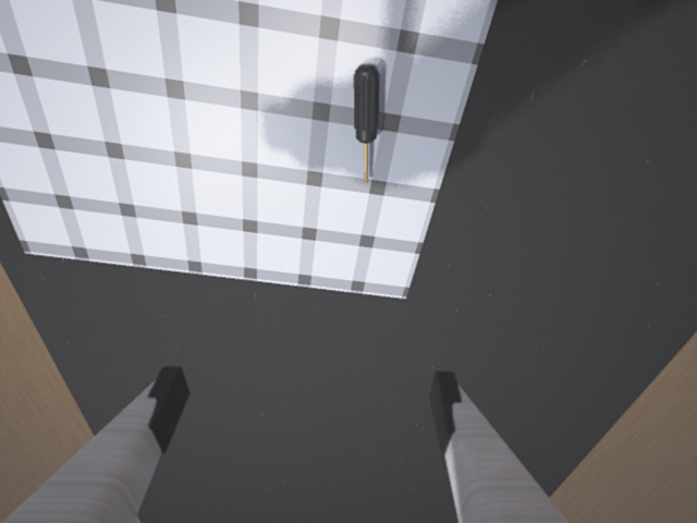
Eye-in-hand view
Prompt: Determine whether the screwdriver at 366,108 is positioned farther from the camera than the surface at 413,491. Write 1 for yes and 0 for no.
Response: 0

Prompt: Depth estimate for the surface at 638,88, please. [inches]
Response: roughly 10.5 in

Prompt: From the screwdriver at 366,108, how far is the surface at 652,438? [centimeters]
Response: roughly 215.4 cm

